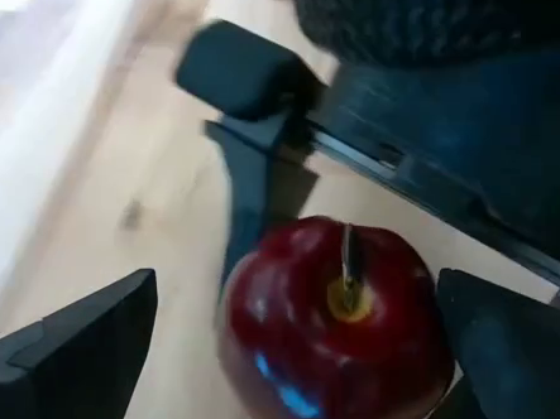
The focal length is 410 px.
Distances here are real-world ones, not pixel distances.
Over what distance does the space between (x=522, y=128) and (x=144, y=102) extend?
0.222 meters

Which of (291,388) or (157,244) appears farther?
(157,244)

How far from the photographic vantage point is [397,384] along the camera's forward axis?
0.100 metres

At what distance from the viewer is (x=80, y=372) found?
68 mm

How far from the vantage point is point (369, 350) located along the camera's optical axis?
0.101 meters

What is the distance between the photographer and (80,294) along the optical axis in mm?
181

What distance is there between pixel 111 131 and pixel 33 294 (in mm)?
100

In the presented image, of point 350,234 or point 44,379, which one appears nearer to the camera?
point 44,379

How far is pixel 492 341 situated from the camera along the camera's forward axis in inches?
3.37

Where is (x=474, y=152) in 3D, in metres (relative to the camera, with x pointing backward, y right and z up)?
(-0.075, 0.035, 0.010)

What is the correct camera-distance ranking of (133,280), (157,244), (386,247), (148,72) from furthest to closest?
(148,72) → (157,244) → (386,247) → (133,280)

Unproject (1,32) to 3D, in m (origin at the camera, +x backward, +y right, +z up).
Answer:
(-0.277, -0.195, 0.124)

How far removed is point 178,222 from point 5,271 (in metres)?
0.084

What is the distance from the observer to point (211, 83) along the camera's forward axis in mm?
125

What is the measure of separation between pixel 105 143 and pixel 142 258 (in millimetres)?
78

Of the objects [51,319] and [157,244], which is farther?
[157,244]

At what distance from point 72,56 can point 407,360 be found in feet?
0.901

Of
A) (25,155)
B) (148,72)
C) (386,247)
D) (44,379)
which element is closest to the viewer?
(44,379)

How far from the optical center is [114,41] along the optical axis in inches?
10.85

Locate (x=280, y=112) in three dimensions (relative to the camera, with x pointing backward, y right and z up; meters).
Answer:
(-0.128, 0.000, 0.030)

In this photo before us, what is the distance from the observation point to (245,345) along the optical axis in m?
0.105

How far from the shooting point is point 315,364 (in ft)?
0.328

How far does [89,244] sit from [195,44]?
0.117m
